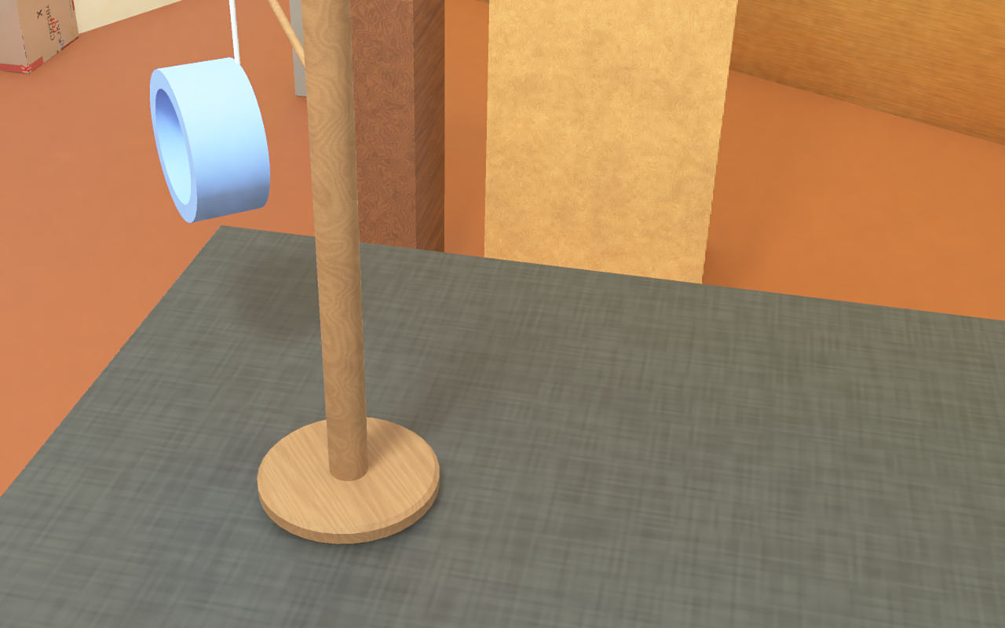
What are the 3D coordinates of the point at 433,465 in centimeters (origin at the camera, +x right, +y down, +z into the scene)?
(-4.5, 9.7, 82.3)

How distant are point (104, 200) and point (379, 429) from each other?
1.889 metres

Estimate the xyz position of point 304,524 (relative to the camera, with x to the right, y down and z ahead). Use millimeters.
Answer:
(-120, 127, 775)

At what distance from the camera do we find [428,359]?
0.949 m

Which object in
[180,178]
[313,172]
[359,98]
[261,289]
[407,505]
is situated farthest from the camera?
[359,98]

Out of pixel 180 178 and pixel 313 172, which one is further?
pixel 180 178

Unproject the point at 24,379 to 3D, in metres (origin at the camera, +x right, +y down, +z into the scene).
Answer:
(-0.764, 0.105, 2.055)

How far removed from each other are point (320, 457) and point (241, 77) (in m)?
0.247

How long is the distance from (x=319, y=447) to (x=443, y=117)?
1.335 metres

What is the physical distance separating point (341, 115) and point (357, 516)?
0.251 metres

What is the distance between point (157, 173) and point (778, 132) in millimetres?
1381

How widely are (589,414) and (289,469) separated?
0.213 m

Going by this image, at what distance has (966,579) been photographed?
768mm

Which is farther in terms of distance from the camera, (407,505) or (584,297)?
(584,297)

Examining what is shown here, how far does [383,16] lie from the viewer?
6.025 ft

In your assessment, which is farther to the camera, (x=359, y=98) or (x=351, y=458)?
(x=359, y=98)

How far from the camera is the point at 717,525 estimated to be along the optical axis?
0.803 m

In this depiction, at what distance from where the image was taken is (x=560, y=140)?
191.4 cm

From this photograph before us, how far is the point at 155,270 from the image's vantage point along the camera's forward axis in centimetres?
235.0

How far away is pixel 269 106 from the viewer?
298.8 cm

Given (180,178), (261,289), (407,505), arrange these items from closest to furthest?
(407,505) < (180,178) < (261,289)

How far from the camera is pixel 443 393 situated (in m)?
0.913

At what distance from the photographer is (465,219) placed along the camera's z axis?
2.546 meters
